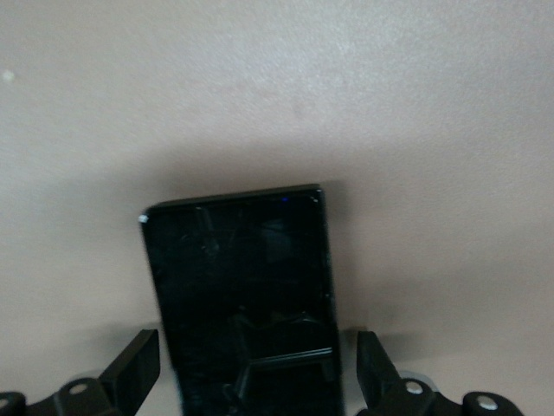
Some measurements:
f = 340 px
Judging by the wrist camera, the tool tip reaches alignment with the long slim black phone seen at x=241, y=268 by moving up.
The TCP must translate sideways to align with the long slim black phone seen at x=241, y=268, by 4 millimeters to the left.
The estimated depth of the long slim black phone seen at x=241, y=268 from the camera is 123 millimeters.
